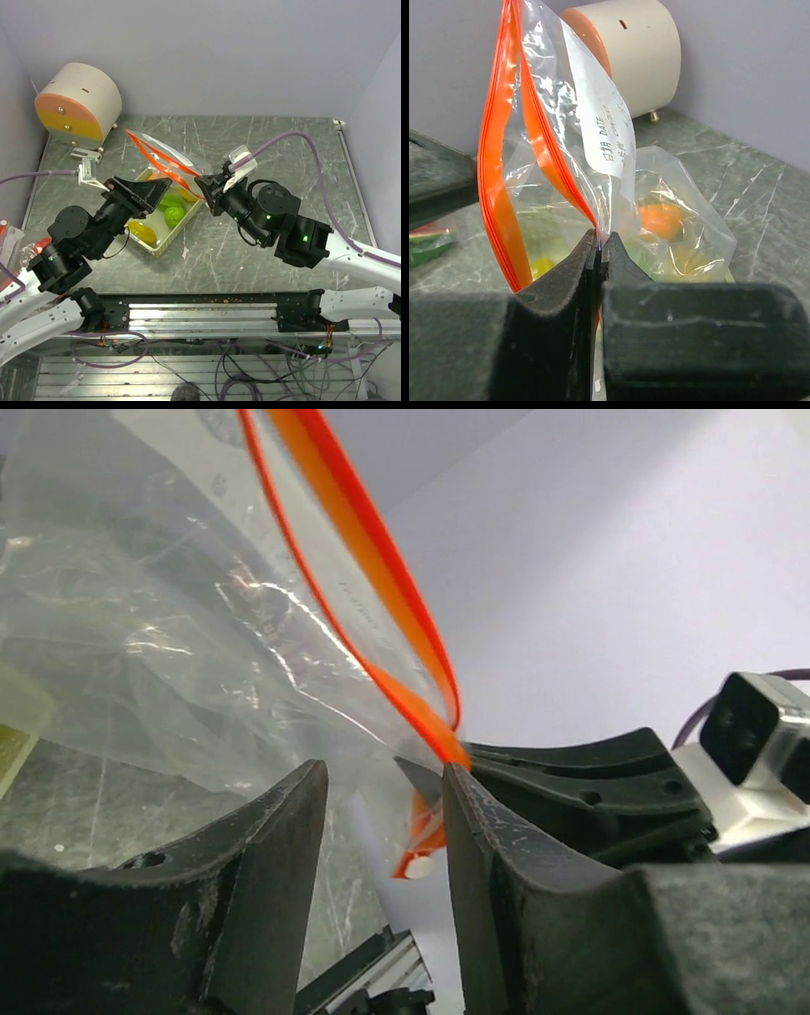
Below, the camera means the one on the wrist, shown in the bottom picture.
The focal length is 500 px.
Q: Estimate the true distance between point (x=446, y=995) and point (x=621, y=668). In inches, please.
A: about 23.9 in
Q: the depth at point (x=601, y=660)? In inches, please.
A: about 29.9 in
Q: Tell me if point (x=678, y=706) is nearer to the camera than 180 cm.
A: yes
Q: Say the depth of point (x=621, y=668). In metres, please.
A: about 0.747 m
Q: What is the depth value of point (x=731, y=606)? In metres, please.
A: about 0.692 m
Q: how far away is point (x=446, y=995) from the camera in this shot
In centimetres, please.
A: about 82.6 cm
